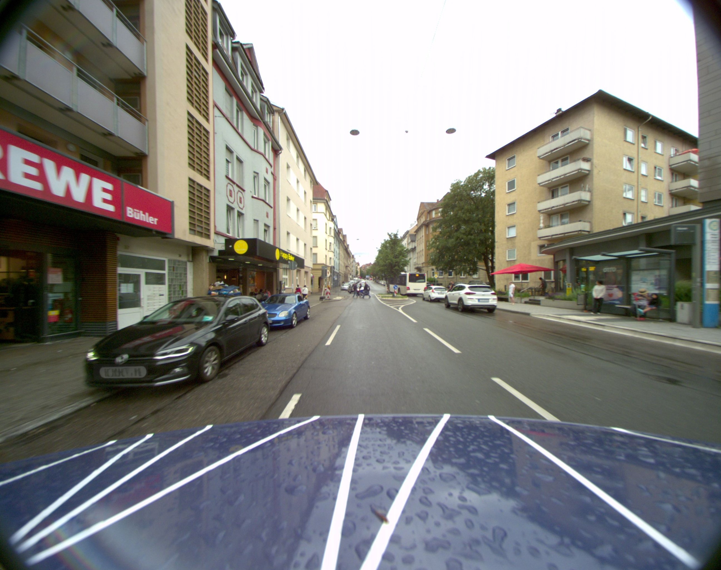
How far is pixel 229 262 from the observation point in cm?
1386

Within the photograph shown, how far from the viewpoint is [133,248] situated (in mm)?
8626

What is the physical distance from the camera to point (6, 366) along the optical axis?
5364 mm

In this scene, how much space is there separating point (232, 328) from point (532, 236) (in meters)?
31.6

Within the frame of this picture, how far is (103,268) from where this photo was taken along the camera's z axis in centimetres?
743

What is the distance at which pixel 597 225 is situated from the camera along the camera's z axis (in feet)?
74.2

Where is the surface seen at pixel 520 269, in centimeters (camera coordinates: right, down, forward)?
(1380, -158, 2197)

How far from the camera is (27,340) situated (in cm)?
685

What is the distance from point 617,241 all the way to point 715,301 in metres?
9.63

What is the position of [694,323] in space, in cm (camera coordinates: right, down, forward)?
(1064, 114, 810)

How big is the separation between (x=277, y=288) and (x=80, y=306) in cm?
1402

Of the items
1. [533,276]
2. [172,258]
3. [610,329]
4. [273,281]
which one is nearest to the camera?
[610,329]

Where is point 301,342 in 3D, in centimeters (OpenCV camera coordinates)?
(-183, 165, 768)

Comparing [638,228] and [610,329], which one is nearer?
[610,329]

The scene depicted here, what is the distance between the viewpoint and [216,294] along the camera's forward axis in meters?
11.9

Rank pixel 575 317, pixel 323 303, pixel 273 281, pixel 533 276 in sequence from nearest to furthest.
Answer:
pixel 575 317 < pixel 273 281 < pixel 323 303 < pixel 533 276

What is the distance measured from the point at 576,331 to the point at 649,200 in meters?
29.6

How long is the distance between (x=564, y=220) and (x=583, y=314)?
17.6 meters

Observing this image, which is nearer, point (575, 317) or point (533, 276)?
point (575, 317)

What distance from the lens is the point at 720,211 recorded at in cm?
1045

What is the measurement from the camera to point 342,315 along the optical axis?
1380 centimetres

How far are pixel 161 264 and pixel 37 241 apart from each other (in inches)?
135

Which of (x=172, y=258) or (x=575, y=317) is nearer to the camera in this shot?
(x=172, y=258)
